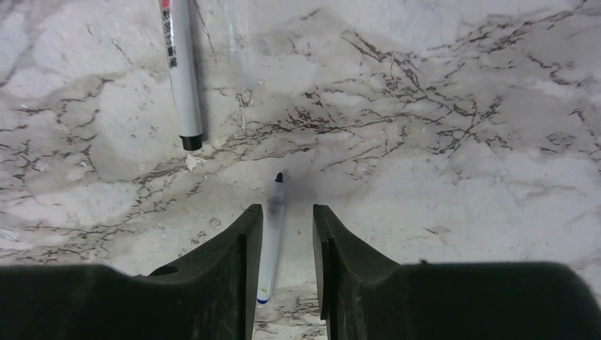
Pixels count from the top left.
What's the approach-axis offset to the pen near <178, 65> from the fingertips? (Unit: meters)
0.031 m
Tell me if the pen near <178, 65> is further right than the fingers.
nope
